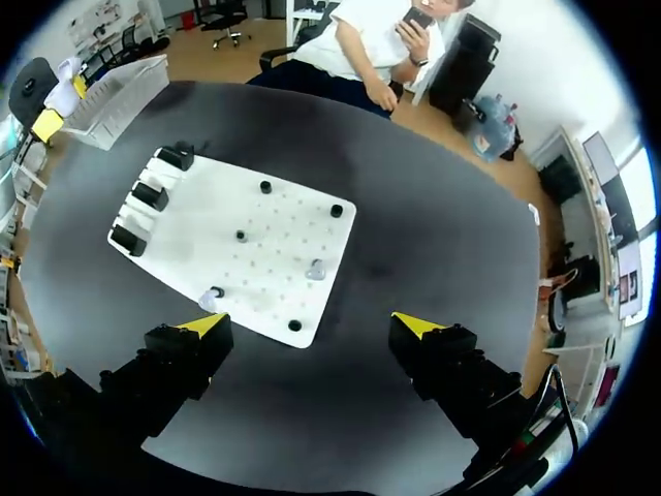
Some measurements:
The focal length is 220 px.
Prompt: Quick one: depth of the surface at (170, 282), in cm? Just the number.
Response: 19.3

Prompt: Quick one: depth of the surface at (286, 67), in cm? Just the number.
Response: 63.9

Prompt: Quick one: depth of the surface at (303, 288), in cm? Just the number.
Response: 20.5

